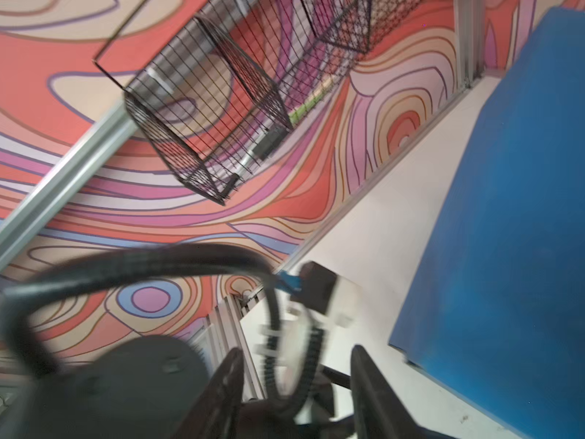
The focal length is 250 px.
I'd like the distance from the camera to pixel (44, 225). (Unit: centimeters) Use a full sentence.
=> Seen from the camera, pixel (44, 225) lies at a depth of 33.7 cm.
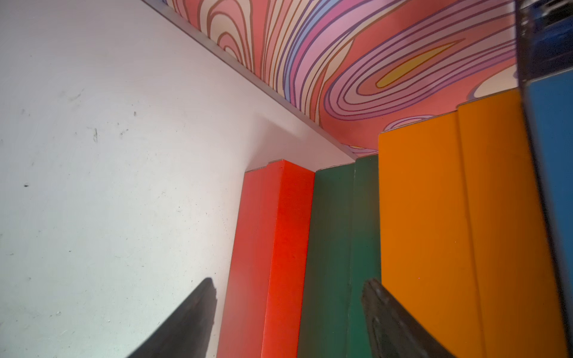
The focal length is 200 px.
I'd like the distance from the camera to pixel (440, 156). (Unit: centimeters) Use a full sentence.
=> Seen from the camera, pixel (440, 156) lies at a depth of 19.9 cm.
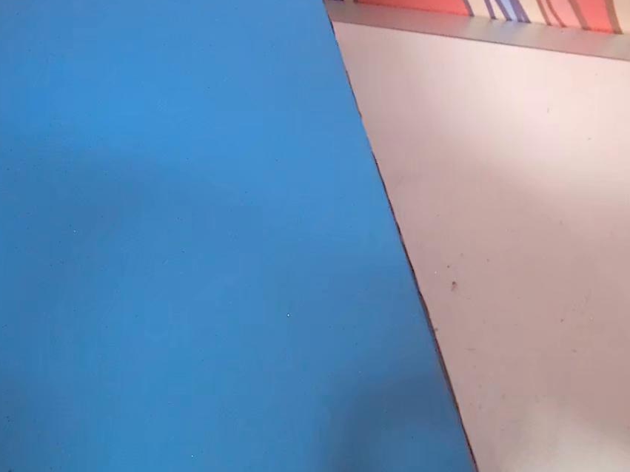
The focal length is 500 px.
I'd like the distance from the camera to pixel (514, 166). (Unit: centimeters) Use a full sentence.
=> Seen from the camera, pixel (514, 166) lies at a depth of 29.0 cm.
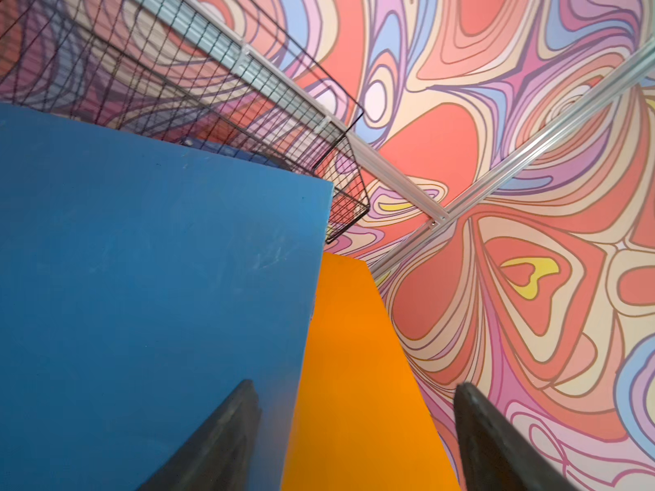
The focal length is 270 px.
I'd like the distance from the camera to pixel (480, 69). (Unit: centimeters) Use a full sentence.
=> Seen from the camera, pixel (480, 69) lies at a depth of 45.6 cm.
